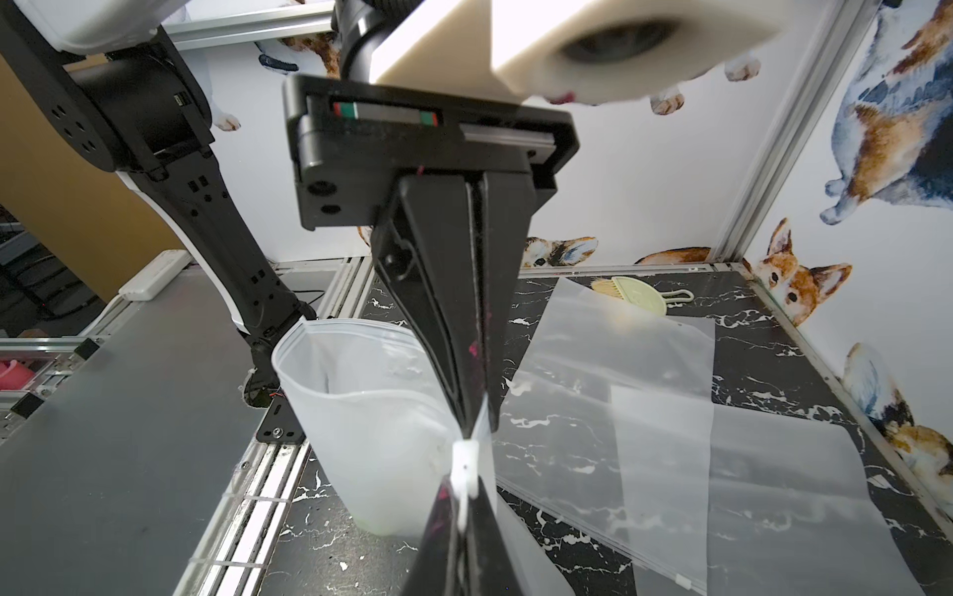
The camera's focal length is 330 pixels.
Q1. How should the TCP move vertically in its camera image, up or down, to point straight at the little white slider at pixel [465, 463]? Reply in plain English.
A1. As shown by the wrist cam, the gripper reaches the little white slider at pixel [465, 463] in aim by moving up.

